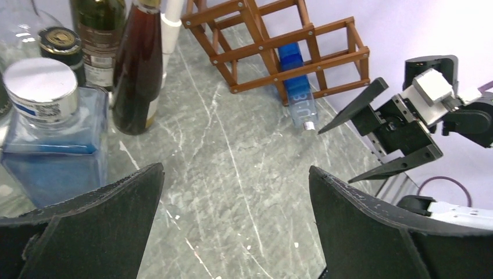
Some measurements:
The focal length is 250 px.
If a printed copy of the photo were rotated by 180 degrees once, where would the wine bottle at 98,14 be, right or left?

Right.

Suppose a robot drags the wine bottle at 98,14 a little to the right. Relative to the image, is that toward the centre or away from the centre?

Toward the centre.

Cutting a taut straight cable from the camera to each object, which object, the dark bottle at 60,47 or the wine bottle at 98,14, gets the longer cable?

The wine bottle.

